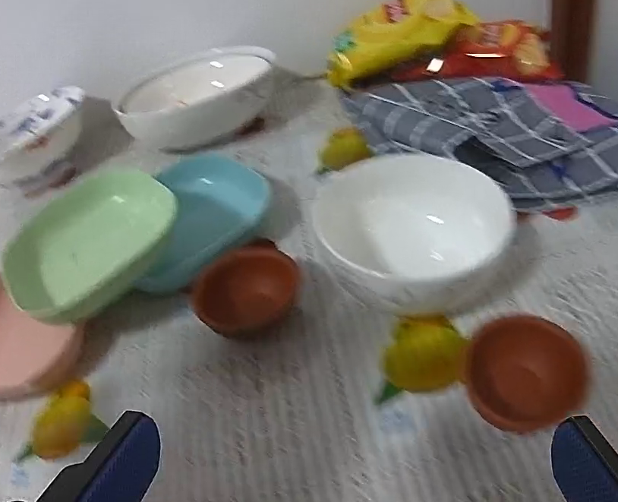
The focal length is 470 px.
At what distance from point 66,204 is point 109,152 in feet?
0.71

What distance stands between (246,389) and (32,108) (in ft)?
1.80

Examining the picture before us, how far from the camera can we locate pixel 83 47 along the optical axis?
551 millimetres

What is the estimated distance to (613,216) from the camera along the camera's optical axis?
329 mm

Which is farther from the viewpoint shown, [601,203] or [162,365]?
[601,203]

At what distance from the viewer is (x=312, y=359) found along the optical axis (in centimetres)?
28.2

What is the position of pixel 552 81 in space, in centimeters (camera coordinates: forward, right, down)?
(43.6, 25.8, -19.0)

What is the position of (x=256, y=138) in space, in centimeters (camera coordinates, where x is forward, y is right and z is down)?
(50.1, -5.8, -12.3)

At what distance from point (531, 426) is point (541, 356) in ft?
0.15

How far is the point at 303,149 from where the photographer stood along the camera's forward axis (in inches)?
18.16

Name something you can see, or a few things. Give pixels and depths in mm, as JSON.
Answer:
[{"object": "white bowl", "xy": [416, 231], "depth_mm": 319}, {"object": "small brown bowl", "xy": [526, 373], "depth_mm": 238}]

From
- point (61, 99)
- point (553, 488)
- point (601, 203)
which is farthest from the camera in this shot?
point (61, 99)

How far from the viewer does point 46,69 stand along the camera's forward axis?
557 millimetres

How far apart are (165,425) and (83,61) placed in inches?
20.90

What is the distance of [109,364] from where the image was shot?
0.999ft

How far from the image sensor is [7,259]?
320mm

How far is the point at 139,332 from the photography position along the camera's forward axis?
0.32 m

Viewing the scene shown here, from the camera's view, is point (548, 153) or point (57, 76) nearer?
point (548, 153)
